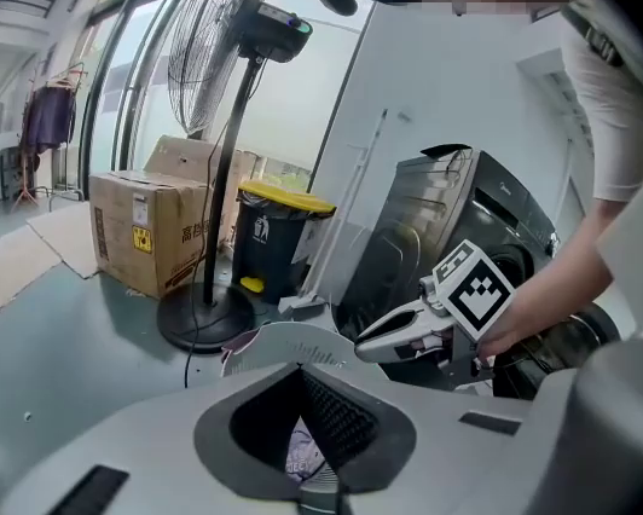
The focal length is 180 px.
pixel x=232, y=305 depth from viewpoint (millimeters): 703
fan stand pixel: x=207, y=314
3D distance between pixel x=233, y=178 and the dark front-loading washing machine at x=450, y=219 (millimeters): 1043
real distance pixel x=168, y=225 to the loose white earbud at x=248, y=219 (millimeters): Can't see any loose white earbud
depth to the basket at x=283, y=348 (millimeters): 415
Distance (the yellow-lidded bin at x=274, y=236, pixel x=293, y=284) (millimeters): 332
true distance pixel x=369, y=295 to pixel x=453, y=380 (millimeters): 532
